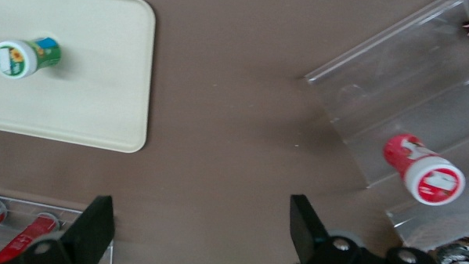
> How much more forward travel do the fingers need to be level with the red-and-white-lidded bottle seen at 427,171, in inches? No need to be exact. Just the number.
7
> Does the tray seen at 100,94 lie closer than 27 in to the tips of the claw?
yes
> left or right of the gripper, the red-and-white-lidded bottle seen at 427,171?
right
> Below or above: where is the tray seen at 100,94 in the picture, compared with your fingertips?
above
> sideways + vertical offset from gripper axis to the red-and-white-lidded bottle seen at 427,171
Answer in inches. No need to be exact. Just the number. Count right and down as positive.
9, 2
